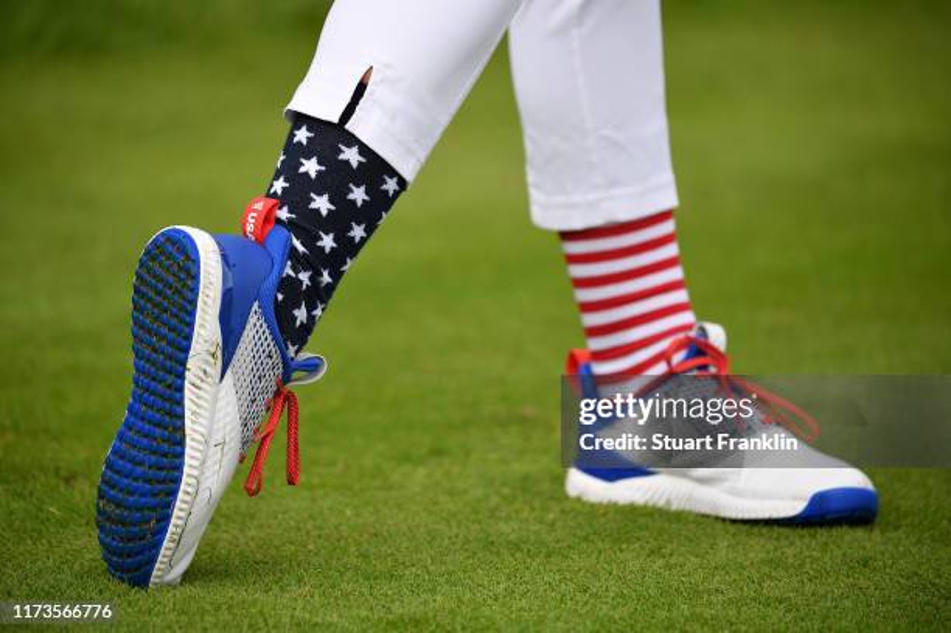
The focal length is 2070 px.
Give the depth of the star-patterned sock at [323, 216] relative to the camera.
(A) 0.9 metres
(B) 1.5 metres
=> B
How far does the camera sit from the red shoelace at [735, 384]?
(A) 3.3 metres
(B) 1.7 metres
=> B
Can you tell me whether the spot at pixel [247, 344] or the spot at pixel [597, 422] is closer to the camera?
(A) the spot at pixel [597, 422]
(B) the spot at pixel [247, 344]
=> B
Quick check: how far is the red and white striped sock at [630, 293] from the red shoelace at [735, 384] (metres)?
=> 0.1 metres
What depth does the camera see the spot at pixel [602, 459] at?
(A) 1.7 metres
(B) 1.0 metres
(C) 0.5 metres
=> A
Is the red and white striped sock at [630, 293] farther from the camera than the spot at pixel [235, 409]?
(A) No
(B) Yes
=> B
